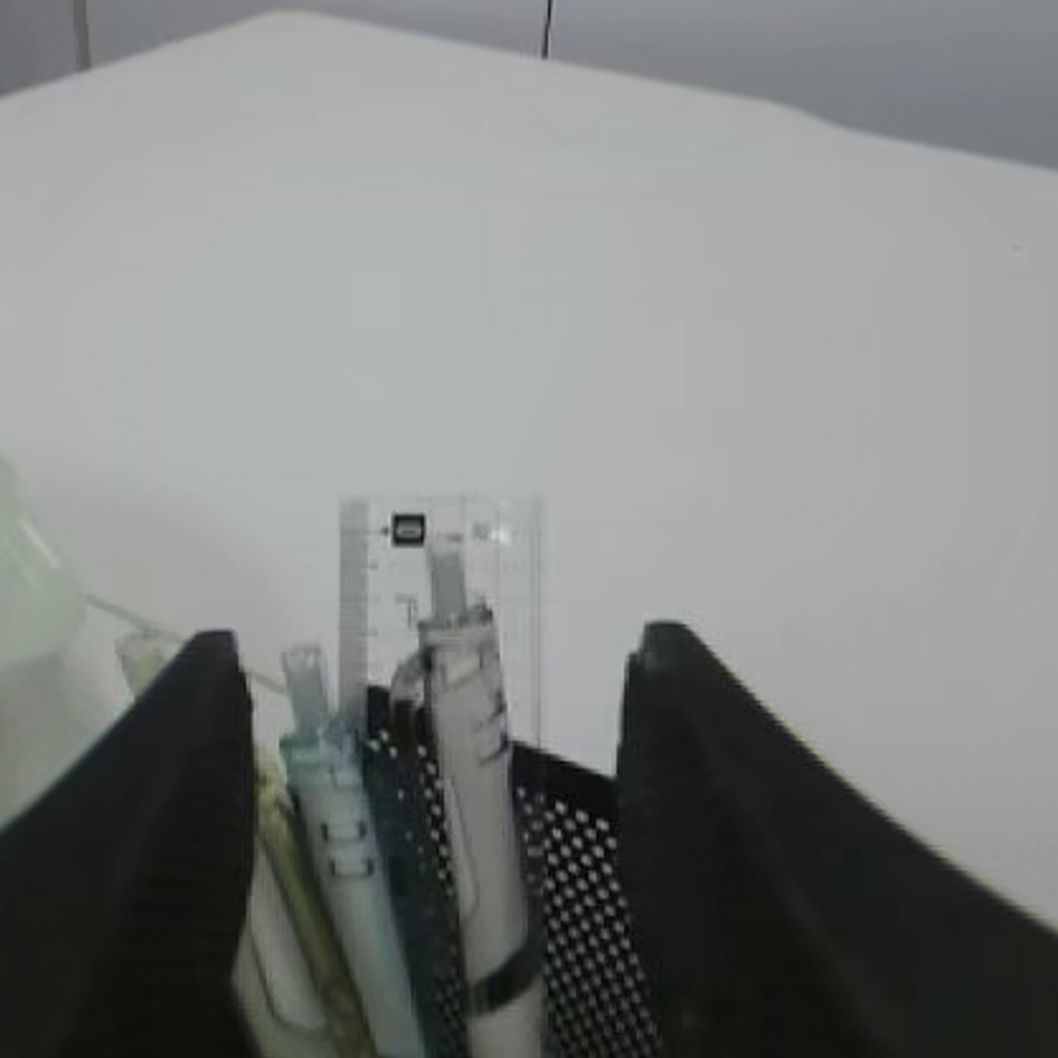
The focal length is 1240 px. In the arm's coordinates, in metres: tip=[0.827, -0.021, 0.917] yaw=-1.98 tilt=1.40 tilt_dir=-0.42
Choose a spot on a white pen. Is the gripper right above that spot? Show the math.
White pen: at (478, 815)
Spot straight below the gripper: (397, 1009)
Offset right in the image ≈ 0.010 m
Offset up in the image ≈ 0.017 m
Image right, in the arm's axes = (cos(yaw), sin(yaw)) = (cos(-1.98), sin(-1.98)) = (-0.398, -0.917)
Image up, in the arm's axes = (-sin(yaw), cos(yaw)) = (0.917, -0.398)
Move = offset right × image right + offset up × image up = 0.010 × (-0.398, -0.917) + 0.017 × (0.917, -0.398) = (0.012, -0.016) m
New position = tip + move = (0.827, -0.021) + (0.012, -0.016) = (0.839, -0.037) m
Distance to move = √(0.012² + (-0.016)²) = 0.02000 m
Lined up (within 0.02 m)? 0.02000 ≥ 0.02, so no
